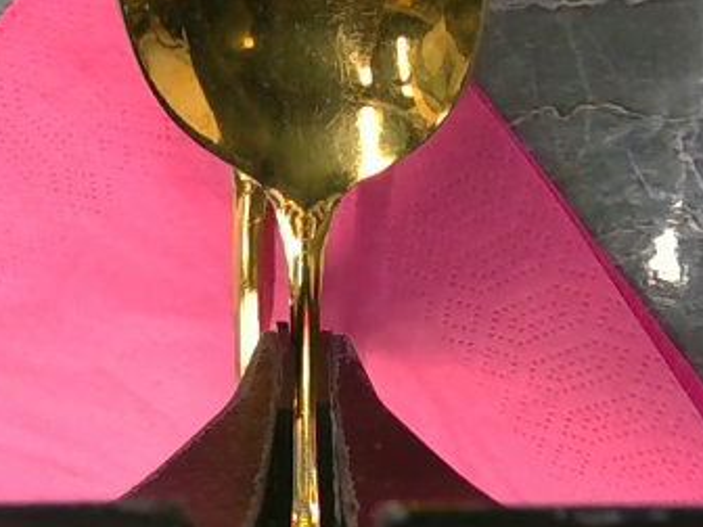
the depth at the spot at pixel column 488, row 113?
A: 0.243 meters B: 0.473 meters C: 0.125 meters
C

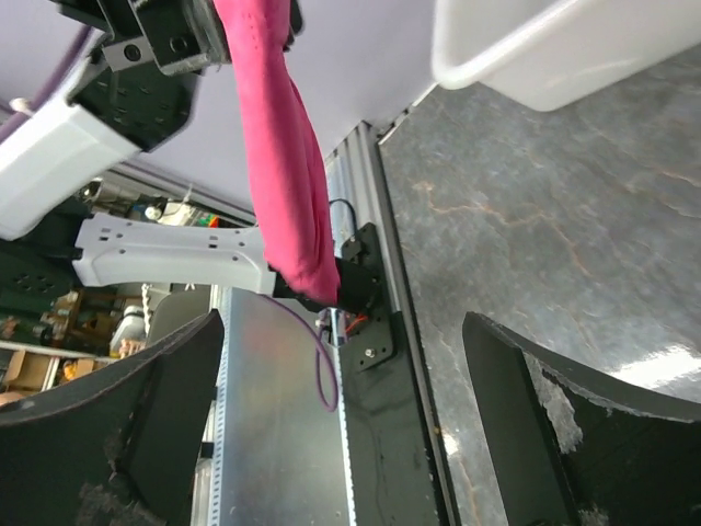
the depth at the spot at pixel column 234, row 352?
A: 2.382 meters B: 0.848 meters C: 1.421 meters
B

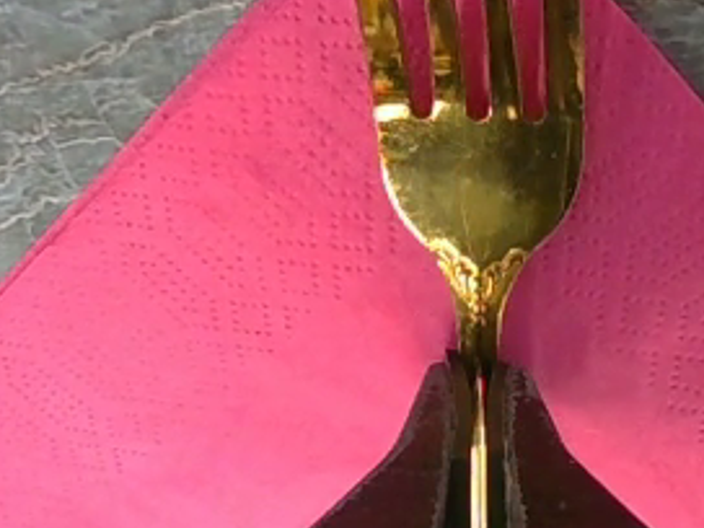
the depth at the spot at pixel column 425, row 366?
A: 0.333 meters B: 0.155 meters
B

